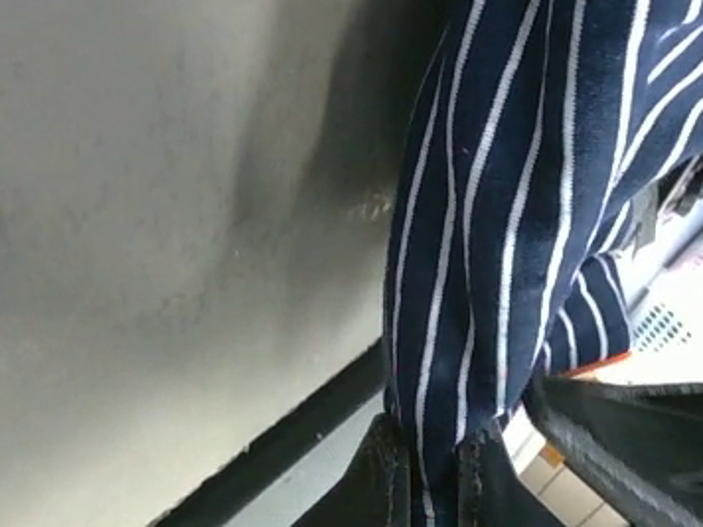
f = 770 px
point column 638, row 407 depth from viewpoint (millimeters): 164
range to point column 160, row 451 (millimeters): 152
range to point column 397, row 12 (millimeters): 110
